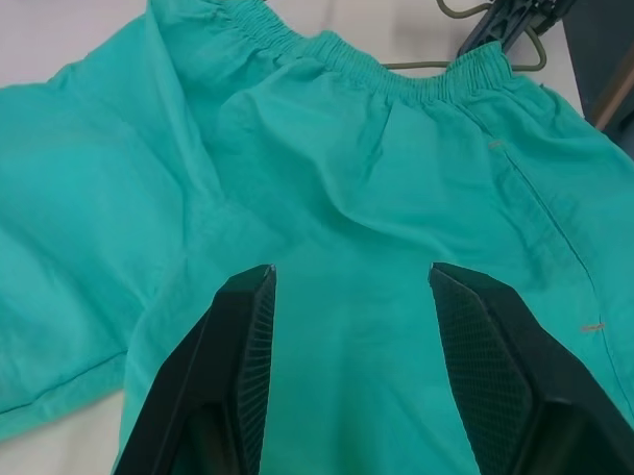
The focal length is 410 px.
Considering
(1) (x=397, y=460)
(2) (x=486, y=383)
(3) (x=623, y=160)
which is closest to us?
(2) (x=486, y=383)

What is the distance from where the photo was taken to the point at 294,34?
28.7 centimetres

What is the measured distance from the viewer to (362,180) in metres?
0.224

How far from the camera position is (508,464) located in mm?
66

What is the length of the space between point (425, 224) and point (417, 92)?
10.5cm

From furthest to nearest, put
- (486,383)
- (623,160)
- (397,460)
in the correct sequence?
(623,160), (397,460), (486,383)

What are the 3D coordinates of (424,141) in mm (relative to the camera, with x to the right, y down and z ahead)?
(63, -56, 239)

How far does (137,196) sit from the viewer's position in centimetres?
21.7

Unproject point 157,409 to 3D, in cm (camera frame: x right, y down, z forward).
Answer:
(-2.4, 2.6, 6.1)

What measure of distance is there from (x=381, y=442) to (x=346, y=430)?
0.014 m

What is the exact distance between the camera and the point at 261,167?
22.9 cm

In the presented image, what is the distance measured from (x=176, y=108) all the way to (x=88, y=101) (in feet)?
0.267

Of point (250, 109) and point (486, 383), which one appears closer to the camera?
point (486, 383)

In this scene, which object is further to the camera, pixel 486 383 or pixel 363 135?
pixel 363 135

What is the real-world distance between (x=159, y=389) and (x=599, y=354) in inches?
7.28

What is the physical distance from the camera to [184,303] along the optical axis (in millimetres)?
186

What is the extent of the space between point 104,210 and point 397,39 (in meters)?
0.255

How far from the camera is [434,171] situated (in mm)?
227

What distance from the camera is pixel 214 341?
2.73 inches

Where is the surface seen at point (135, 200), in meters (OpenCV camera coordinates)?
(-0.095, -0.019, 0.216)

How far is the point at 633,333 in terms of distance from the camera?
0.573 feet

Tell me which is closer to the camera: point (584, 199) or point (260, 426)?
point (260, 426)

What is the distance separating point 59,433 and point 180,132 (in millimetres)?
158
